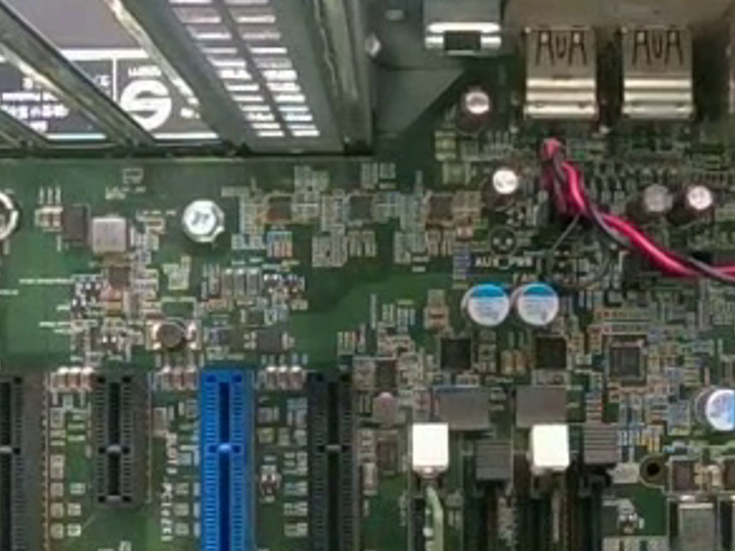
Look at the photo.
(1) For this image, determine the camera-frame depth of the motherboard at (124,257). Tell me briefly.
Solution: The motherboard at (124,257) is at a depth of 8.0 in.
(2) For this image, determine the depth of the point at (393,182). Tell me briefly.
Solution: The point at (393,182) is at a depth of 8.0 in.
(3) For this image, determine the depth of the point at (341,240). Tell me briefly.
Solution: The point at (341,240) is at a depth of 7.9 in.
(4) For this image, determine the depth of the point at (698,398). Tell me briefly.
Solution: The point at (698,398) is at a depth of 7.6 in.
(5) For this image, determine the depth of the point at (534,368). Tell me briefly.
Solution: The point at (534,368) is at a depth of 7.8 in.
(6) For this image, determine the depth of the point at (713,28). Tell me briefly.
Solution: The point at (713,28) is at a depth of 7.2 in.
